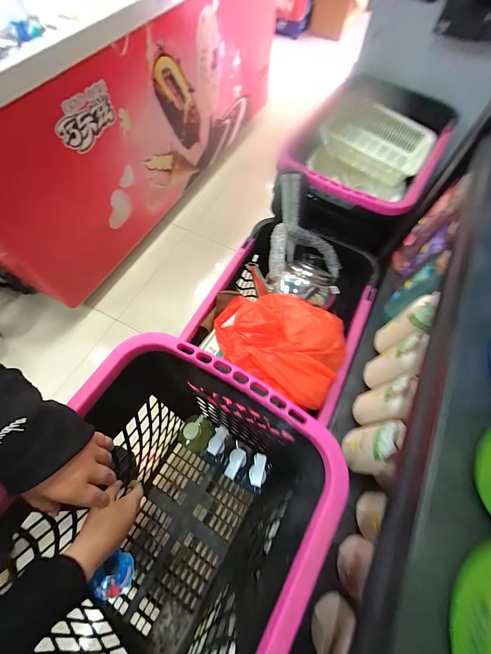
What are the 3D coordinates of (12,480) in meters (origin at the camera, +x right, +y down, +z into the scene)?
(-0.225, 0.148, 0.264)

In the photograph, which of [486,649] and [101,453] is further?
[101,453]

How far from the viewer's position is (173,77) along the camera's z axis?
1003mm

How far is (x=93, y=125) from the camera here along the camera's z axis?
2.807ft

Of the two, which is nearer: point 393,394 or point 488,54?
point 393,394

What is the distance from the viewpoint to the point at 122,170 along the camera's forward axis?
1.03 metres

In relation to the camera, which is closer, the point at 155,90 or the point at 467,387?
the point at 467,387

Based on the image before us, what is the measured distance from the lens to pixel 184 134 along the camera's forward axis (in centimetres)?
123.1

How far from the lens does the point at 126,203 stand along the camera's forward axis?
112.4 centimetres

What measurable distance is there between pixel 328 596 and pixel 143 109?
141.0 cm

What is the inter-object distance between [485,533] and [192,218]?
161.2cm

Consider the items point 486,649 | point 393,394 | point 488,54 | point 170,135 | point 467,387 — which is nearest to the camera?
point 486,649

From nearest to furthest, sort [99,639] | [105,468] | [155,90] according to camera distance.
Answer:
1. [105,468]
2. [99,639]
3. [155,90]

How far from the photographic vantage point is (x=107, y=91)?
828 millimetres

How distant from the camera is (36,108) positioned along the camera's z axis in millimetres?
702

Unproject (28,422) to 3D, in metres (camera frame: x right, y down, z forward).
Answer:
(-0.210, 0.093, 0.264)

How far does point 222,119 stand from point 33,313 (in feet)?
4.37

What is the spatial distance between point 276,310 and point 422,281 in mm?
295

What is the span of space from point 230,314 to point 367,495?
432 millimetres

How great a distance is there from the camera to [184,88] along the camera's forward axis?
3.551 feet

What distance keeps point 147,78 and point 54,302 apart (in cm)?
94.3

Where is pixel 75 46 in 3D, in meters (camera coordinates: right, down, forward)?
(-0.430, -0.711, 0.693)

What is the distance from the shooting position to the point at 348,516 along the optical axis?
1.573ft
